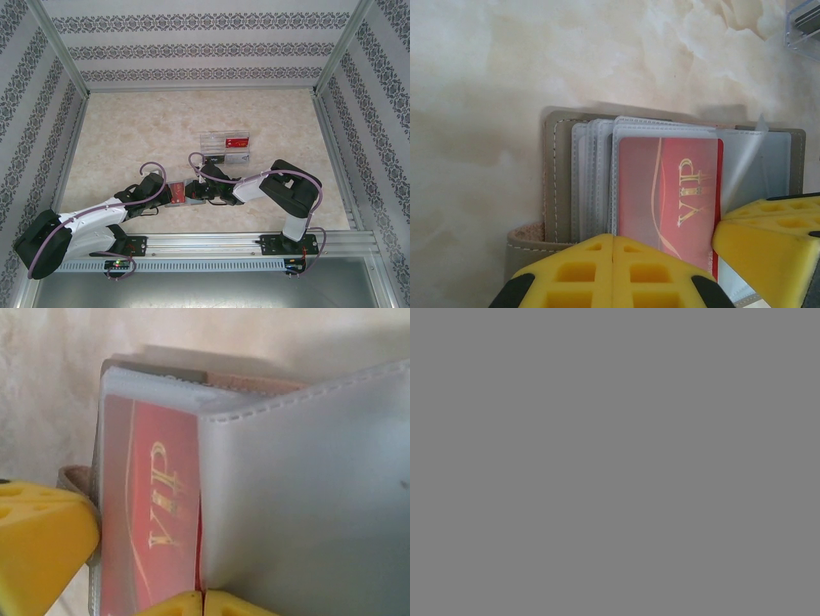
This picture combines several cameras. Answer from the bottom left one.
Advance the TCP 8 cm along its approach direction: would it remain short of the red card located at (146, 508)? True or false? false
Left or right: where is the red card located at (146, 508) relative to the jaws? left
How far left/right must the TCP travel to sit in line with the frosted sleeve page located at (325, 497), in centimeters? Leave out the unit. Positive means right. +2.2
